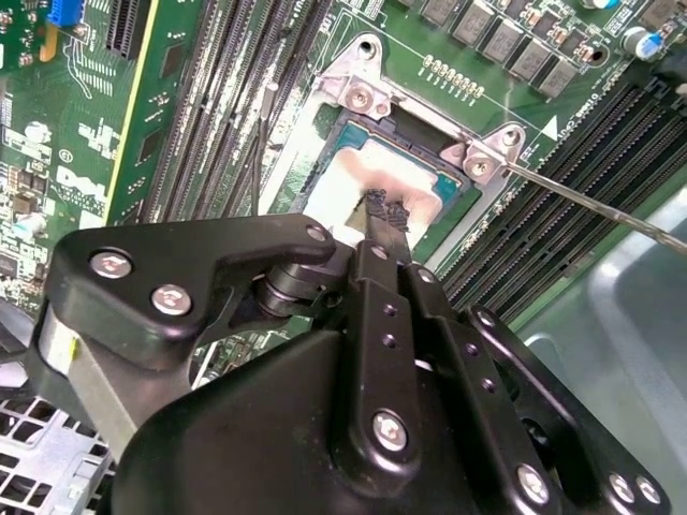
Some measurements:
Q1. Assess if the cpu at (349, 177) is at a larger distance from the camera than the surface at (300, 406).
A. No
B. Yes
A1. B. Yes

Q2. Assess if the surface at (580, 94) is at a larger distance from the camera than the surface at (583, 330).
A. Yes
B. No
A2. B. No

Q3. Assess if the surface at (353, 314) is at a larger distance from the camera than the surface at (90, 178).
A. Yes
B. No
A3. B. No

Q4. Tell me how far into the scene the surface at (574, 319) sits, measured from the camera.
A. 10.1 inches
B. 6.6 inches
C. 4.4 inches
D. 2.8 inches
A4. B. 6.6 inches

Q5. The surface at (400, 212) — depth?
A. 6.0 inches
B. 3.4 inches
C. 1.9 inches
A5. A. 6.0 inches

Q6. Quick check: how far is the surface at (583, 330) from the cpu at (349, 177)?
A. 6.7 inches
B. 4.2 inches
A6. B. 4.2 inches

